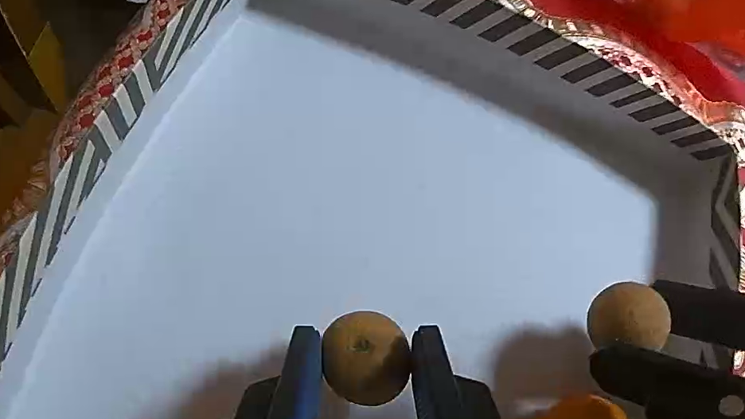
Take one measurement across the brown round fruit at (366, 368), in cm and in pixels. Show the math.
Physical size ≈ 2.4 cm
Edge pixels: (366, 311), (366, 405)
Apparent size = 405 − 311 = 94 px
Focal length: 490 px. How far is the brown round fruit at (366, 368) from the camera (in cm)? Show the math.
Distance from the camera = focal length × physical size / apparent size = 490 × 2.4 / 94 = 12.5 cm
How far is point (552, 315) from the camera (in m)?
0.163
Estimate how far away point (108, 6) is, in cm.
67.9
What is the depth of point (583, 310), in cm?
16.6
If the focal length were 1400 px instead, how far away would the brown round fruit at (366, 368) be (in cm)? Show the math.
Distance from the camera = focal length × physical size / apparent size = 1400 × 2.4 / 94 = 35.7 cm
